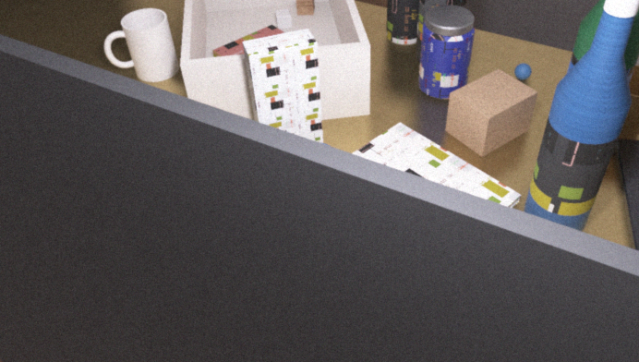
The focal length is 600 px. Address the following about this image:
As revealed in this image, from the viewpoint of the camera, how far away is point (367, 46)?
32.79 inches

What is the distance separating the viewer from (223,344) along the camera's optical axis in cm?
74.8

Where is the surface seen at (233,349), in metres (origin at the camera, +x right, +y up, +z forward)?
(-0.105, -0.205, 0.742)

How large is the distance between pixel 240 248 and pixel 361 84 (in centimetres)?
39.0

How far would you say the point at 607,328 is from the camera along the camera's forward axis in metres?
0.389

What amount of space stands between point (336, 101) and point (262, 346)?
0.376m

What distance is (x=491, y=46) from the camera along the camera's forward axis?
3.405ft

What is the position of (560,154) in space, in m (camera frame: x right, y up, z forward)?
(0.262, 0.029, 0.646)

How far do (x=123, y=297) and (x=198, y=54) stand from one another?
38.4 cm

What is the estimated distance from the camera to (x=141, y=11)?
3.246 ft

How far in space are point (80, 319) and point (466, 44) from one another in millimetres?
739

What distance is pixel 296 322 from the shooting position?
2.003 ft

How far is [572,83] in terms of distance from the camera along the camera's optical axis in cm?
60.2

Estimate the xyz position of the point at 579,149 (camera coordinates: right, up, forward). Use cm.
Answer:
(27.5, 3.4, 62.7)

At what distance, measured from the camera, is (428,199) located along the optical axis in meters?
0.402

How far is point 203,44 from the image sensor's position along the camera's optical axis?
1034 mm
